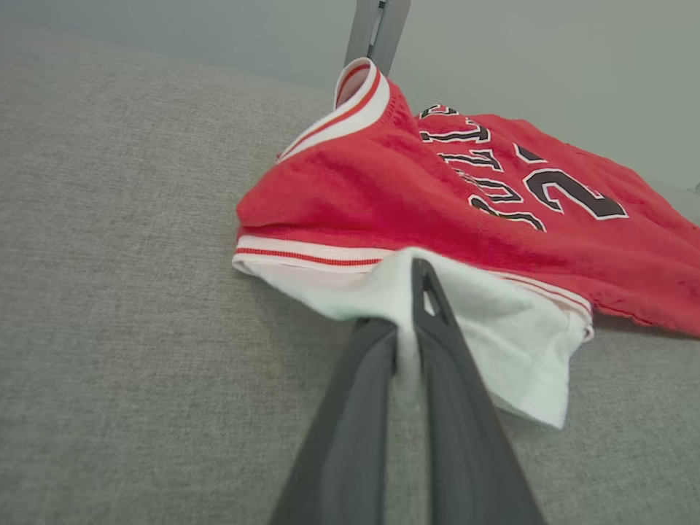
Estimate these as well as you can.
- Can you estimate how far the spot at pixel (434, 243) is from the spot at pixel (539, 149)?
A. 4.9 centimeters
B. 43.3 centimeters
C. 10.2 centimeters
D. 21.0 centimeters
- D
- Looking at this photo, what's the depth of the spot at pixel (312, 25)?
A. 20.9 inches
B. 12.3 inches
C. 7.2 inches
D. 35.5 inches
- A
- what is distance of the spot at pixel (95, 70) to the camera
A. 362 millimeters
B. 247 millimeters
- B
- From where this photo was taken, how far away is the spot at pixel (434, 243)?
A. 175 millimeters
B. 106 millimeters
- A
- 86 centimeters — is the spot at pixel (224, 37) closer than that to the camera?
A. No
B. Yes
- B
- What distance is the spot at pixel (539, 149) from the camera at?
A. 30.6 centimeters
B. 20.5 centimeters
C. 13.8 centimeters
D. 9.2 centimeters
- A
